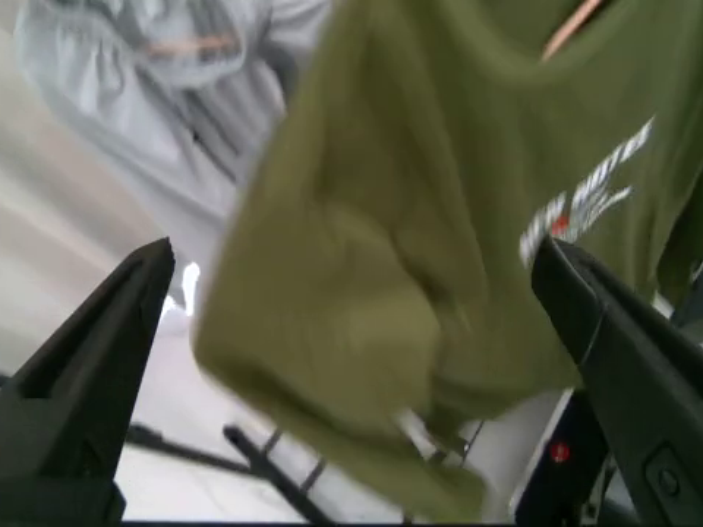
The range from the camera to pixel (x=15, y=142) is 977 mm.
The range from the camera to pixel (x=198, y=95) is 508 mm.
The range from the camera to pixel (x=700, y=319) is 387 mm.
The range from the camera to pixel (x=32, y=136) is 1000 mm.
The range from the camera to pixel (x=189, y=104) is 519 mm.
